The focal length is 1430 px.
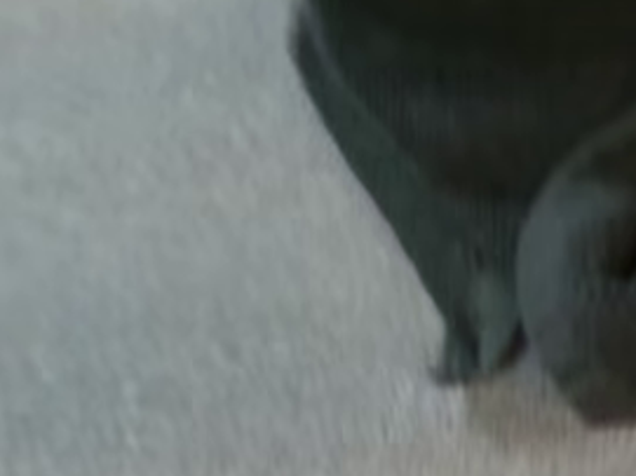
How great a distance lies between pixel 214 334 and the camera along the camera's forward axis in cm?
38.3

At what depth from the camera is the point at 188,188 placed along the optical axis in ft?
1.341

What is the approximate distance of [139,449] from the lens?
37.3cm

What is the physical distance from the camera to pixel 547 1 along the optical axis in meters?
0.355

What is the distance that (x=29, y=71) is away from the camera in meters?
0.450

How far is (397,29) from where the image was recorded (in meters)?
0.370

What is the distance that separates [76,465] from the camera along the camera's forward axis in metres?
0.377

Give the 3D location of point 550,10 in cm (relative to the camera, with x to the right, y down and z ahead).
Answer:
(5.5, -5.4, 35.5)

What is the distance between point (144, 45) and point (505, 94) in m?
0.130

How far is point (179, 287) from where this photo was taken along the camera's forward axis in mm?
394

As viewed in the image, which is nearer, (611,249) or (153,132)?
(611,249)

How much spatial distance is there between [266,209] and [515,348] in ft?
0.275

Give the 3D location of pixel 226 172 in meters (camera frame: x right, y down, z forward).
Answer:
(-0.026, -0.019, 0.407)

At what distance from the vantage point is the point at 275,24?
1.400 feet

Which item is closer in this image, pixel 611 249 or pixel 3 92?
pixel 611 249

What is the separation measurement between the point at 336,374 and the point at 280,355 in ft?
0.055

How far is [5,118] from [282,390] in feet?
0.458

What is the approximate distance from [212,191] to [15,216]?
64 millimetres

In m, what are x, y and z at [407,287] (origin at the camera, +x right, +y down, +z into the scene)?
(0.023, 0.013, 0.372)

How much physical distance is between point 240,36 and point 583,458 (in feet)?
0.552

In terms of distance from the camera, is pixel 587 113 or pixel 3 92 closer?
pixel 587 113
